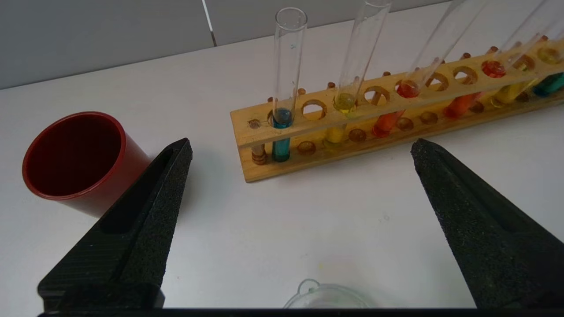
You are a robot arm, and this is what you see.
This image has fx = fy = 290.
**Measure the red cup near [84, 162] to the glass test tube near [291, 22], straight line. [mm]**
251

